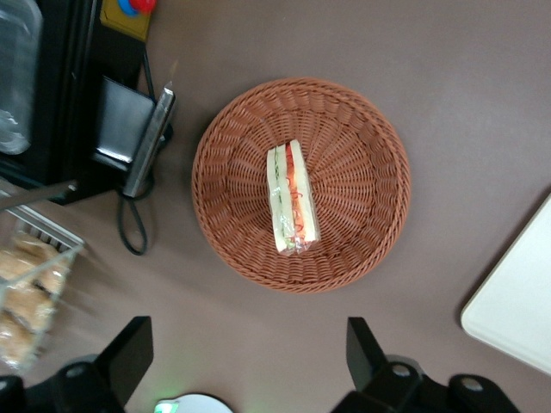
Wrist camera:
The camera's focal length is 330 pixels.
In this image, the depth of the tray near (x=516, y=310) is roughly 49.4 centimeters.
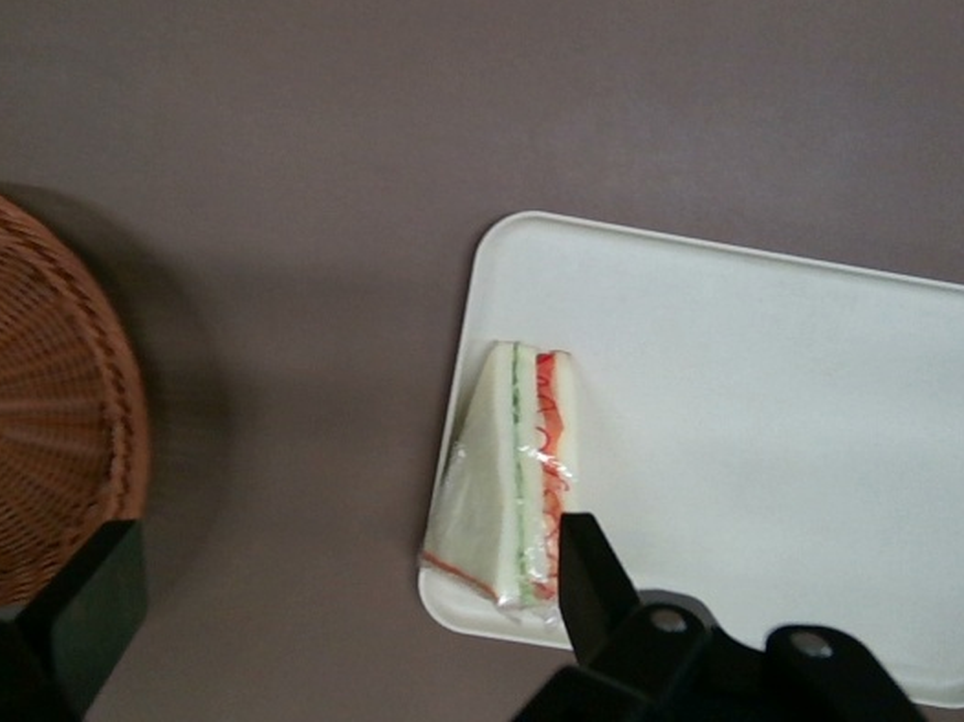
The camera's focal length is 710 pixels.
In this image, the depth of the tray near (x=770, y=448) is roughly 43.5 centimeters.
